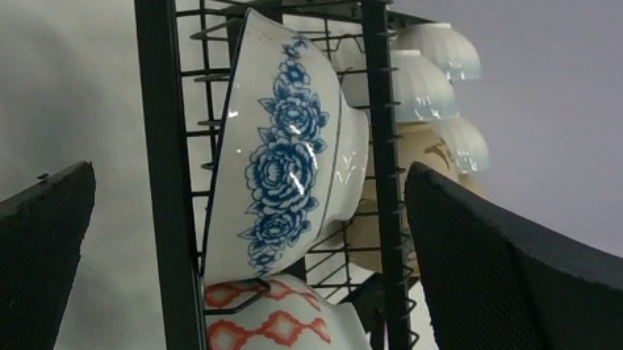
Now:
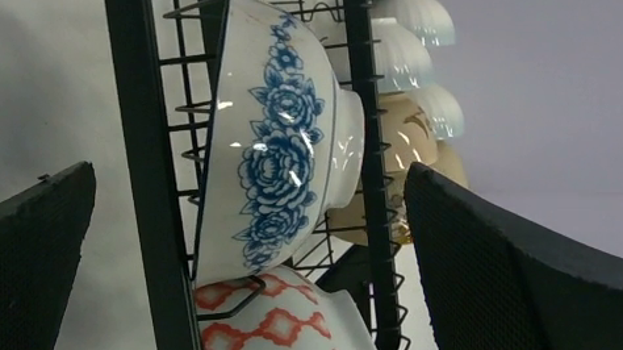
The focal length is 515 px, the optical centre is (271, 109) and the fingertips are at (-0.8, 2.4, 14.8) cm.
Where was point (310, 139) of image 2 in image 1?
[314, 148]
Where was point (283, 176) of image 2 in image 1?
[286, 181]
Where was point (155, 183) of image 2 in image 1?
[171, 185]
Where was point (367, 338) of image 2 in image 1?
[367, 349]
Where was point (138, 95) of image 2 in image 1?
[160, 104]
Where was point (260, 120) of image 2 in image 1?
[267, 127]
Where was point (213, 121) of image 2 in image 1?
[224, 128]
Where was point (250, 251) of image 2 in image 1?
[254, 251]
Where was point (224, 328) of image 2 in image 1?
[228, 325]
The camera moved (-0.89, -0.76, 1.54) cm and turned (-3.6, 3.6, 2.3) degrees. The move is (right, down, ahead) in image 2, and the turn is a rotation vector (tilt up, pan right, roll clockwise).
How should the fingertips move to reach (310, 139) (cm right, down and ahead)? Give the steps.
Match in image 1: (314, 148)
Lens distortion: small
With the camera's turn undone = (314, 148) rotated by (3.6, -3.6, -2.3) degrees = (282, 114)
Shift in x = 282 - 310 = -28 px
Pixels from centre = 282 - 271 = 11 px
Depth = (focal length * move right - pixels from centre * move ahead) / shift = (515 * (-0.89) - 11 * 1.54) / (-28) = (-458.35 - 16.94) / (-28) = -475.29 / (-28) = 17.0 cm
Right of the camera = (x - centre x) * depth / focal length = (310 - 271) * 17.0 / 515 = 1.3 cm
Down from the camera = (y - centre y) * depth / focal length = (139 - 109) * 17.0 / 515 = 1.0 cm
From the fingertips = (right, down, depth) - fingertips = (1.3, 1.0, 17.0) - (-0.8, 2.4, 14.8) = (2.1, -1.4, 2.2) cm
Would closing now pinch that exact spot? no
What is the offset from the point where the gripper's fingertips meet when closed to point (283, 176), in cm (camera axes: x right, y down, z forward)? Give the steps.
Match in image 1: (286, 181)
Lens distortion: small
With the camera's turn undone = (286, 181) rotated by (3.6, -3.6, -2.3) degrees = (256, 148)
Shift in y = 148 - 176 = -28 px
Pixels from centre = 148 - 109 = 39 px
Depth = (focal length * move down - pixels from centre * move ahead) / shift = (515 * (-0.76) - 39 * 1.54) / (-28) = (-391.4 - 60.06) / (-28) = -451.46 / (-28) = 16.1 cm
Right of the camera = (x - centre x) * depth / focal length = (283 - 271) * 16.1 / 515 = 0.4 cm
Down from the camera = (y - centre y) * depth / focal length = (176 - 109) * 16.1 / 515 = 2.1 cm
From the fingertips = (right, down, depth) - fingertips = (0.4, 2.1, 16.1) - (-0.8, 2.4, 14.8) = (1.2, -0.3, 1.3) cm
Would closing now pinch that exact spot? maybe
